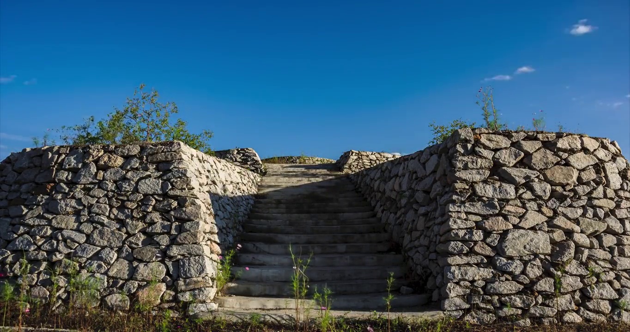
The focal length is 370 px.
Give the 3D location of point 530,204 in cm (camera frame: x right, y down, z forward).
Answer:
(308, 55, 534)

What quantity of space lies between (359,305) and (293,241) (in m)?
2.31

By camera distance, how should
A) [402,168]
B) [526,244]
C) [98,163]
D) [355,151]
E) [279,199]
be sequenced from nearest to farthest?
[526,244] < [98,163] < [402,168] < [279,199] < [355,151]

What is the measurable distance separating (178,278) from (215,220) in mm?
1218

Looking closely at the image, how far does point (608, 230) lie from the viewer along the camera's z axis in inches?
217

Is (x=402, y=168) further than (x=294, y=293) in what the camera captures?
Yes

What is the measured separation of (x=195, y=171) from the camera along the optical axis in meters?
6.27

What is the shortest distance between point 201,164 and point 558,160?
228 inches

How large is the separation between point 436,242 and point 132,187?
4.75 m

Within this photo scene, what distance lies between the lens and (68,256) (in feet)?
18.5

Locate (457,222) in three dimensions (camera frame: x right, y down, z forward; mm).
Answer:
(1983, 783, 5207)

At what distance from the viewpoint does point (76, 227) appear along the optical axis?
576 cm

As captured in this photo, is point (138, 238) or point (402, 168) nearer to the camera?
point (138, 238)

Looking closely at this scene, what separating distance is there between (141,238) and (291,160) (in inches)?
429

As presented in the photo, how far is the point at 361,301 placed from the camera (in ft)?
17.4

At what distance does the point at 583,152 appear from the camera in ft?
18.7

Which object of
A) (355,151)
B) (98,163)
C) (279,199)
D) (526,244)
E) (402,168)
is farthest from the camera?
(355,151)

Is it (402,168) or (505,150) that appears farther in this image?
(402,168)

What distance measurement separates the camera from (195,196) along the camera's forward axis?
5.83 m

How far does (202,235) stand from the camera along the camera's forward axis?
18.2 ft

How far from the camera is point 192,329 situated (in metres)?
4.65

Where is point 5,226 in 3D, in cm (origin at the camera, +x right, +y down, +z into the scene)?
(-501, 97, 603)

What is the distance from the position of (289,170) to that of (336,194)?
2984 millimetres
